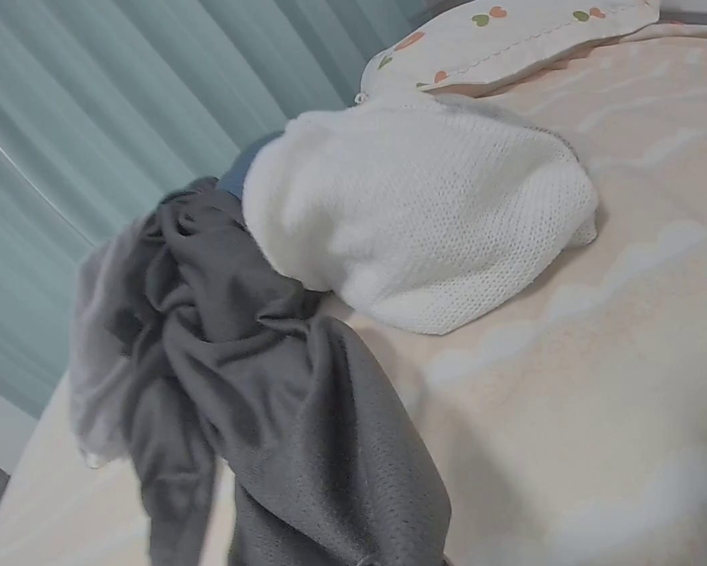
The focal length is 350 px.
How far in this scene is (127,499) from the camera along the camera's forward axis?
199mm

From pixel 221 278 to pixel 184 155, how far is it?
1362mm

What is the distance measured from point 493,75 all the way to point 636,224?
0.341 metres

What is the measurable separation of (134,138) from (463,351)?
155.7cm

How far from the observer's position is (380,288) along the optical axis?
15.6cm

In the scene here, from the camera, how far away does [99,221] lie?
1.386 metres

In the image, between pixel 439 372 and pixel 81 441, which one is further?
pixel 81 441

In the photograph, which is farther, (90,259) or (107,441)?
(90,259)

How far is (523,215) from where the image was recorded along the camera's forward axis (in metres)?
0.129

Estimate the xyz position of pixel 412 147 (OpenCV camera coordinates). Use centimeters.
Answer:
(2.3, -5.6, 14.1)

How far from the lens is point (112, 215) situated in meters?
1.383

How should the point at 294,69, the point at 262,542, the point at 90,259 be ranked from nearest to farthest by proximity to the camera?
1. the point at 262,542
2. the point at 90,259
3. the point at 294,69

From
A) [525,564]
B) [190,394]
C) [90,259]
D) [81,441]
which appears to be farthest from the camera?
[90,259]

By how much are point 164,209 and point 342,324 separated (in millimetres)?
219

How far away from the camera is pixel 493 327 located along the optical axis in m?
0.128

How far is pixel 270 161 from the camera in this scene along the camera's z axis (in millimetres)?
147

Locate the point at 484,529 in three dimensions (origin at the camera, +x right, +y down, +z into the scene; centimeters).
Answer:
(3.5, 6.5, 7.4)

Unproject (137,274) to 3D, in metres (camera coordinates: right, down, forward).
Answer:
(-0.187, -0.015, 0.285)

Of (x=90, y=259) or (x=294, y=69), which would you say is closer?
(x=90, y=259)

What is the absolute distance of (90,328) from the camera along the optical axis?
0.265 meters

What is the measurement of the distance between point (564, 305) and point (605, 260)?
2.9 cm

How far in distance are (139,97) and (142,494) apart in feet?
4.834

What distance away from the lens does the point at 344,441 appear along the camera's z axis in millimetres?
106
